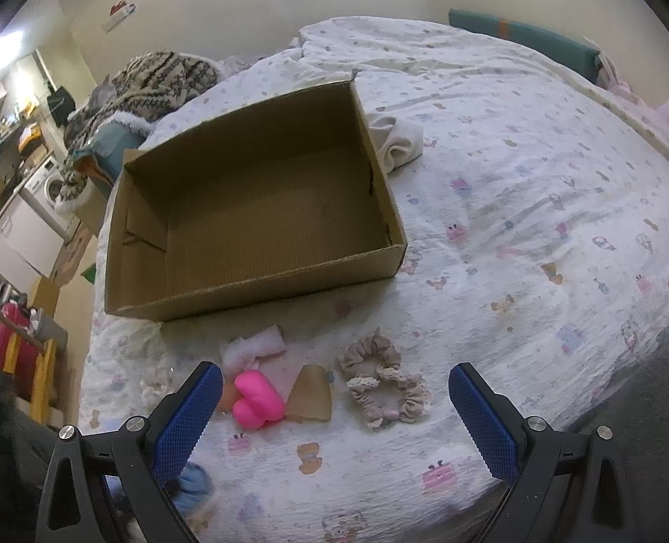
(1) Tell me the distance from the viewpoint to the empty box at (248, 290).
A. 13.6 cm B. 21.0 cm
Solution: B
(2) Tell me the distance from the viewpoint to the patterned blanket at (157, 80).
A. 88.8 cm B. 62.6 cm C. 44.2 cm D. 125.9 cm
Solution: B
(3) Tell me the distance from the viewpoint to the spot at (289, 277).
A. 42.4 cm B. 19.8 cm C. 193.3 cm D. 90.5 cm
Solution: B
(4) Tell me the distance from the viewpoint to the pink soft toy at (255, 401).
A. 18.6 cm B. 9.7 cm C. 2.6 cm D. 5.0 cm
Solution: A
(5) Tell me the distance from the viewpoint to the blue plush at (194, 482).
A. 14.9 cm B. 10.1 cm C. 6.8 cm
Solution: A
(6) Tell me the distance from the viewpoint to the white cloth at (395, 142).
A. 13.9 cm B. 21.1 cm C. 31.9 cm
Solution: C
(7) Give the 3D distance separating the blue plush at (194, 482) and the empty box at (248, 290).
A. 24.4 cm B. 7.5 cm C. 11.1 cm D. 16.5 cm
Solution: D
